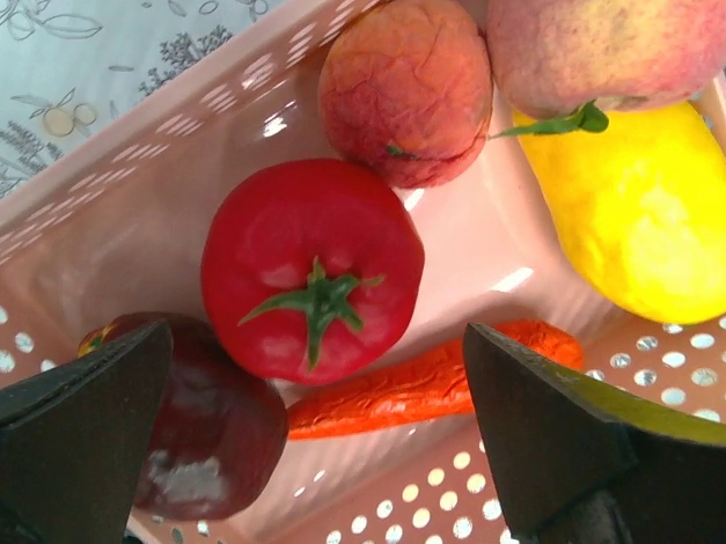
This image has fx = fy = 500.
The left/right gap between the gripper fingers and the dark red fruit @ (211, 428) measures 4 cm to the left.
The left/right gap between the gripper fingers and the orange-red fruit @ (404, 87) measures 3 cm to the right.
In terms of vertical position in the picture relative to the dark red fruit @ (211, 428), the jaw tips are further up.
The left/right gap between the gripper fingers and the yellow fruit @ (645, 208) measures 12 cm to the right.
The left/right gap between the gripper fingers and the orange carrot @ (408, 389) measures 4 cm to the right.
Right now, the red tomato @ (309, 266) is 2 cm from the gripper tips.
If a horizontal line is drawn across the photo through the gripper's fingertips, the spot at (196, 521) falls below it.
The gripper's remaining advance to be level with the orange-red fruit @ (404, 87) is 6 cm.
